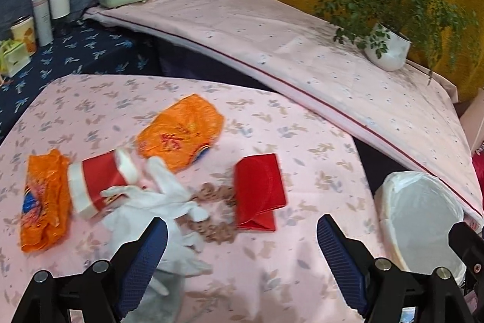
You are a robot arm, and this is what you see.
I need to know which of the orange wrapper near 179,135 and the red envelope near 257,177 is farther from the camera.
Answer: orange wrapper
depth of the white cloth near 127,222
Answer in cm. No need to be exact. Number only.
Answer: 19
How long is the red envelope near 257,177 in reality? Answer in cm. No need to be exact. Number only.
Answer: 9
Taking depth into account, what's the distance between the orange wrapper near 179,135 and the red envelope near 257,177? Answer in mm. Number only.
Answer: 125
